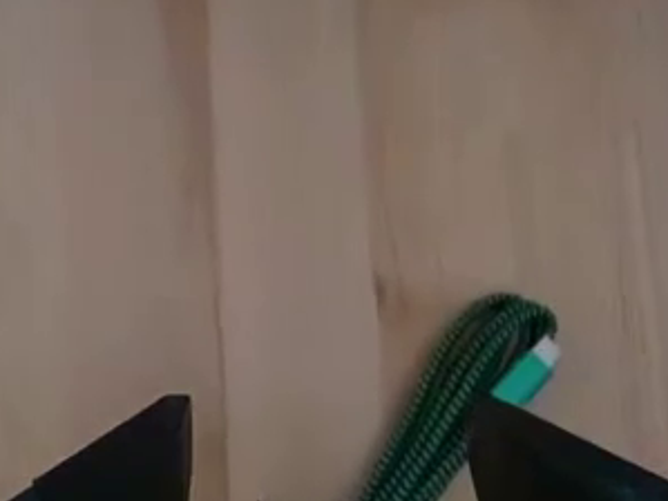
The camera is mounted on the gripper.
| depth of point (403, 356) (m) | 0.219 |
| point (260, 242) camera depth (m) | 0.215 |
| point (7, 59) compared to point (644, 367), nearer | point (7, 59) |
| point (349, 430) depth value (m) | 0.210 |
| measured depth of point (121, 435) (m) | 0.084 |
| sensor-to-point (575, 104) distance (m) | 0.252 |
